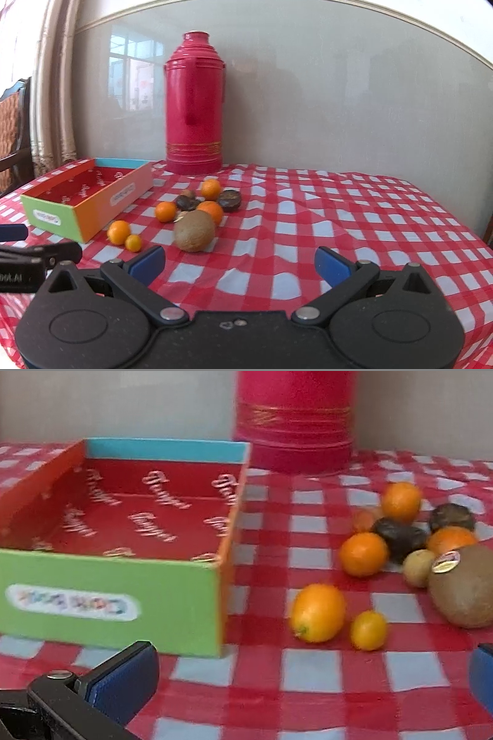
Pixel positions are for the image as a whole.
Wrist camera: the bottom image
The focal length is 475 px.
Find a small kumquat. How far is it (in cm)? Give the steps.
Position in the image: (370, 630)
Edge pixels: (369, 609), (369, 651)
Span in pixels = 651 - 609 = 42 px
Real span ≈ 2.3 cm
Depth = focal length · real span / span in pixels = 475 · 2.3 / 42 = 26.0 cm
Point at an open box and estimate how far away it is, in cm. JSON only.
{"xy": [93, 601], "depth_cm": 22.2}
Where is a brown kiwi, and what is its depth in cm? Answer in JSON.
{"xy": [471, 594], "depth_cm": 27.1}
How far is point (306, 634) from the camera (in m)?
0.256
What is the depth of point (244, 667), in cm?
24.0
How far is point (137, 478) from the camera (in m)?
0.436
